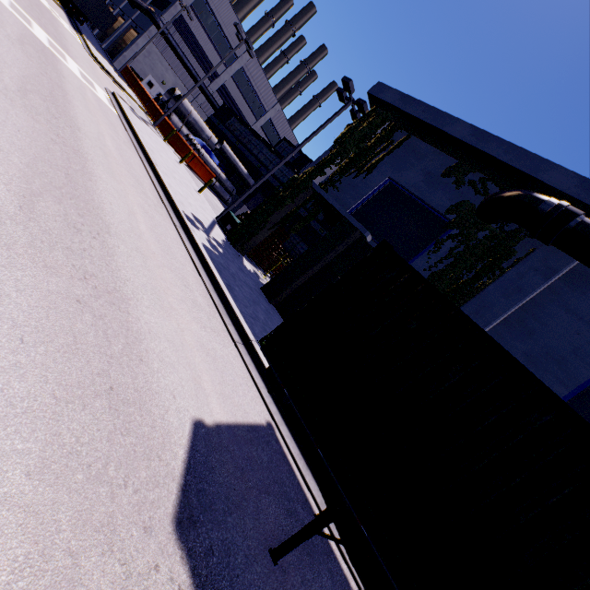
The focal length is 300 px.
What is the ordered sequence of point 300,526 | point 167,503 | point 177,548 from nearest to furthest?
point 177,548
point 167,503
point 300,526

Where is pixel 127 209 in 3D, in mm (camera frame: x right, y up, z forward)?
(-4121, 2100, 7266)

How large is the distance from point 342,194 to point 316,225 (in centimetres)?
1152

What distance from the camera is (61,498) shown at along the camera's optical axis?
86.5 inches

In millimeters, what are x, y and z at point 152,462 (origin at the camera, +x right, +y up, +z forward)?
(-1470, -1727, 3045)

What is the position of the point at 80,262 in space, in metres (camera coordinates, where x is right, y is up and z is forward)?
(-3.13, 0.48, 4.31)

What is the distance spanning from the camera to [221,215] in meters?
16.6

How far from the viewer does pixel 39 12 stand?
16.4 metres

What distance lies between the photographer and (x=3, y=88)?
608 centimetres

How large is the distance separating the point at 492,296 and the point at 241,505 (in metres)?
9.51

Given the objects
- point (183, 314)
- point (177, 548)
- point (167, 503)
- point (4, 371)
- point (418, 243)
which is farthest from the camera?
point (418, 243)

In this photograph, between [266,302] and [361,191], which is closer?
[266,302]

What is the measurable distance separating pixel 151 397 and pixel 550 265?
11.4 metres

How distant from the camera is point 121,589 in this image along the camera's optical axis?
6.97ft

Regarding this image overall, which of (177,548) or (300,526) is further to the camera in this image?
(300,526)

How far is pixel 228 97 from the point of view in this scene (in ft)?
136

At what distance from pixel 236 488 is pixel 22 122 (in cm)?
773

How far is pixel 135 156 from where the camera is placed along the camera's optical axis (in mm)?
12055

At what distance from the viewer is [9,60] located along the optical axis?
7.51 m

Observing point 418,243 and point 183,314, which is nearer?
point 183,314

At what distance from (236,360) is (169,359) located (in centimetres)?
219

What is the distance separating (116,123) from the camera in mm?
13375

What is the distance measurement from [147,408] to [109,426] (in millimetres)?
564
